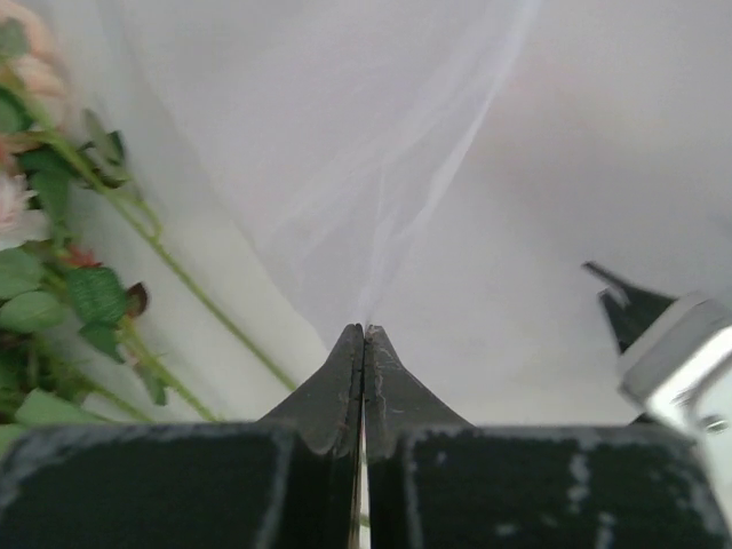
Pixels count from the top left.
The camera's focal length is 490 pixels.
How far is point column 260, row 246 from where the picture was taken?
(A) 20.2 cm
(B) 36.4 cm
B
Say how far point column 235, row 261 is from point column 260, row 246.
2.1 cm
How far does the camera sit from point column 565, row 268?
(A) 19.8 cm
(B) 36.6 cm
B
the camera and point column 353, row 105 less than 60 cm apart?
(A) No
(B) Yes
B
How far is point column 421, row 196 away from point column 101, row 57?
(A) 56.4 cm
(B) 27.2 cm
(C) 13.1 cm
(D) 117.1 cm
B
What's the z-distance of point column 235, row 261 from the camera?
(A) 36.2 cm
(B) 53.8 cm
A
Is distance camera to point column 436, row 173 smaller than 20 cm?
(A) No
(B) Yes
A
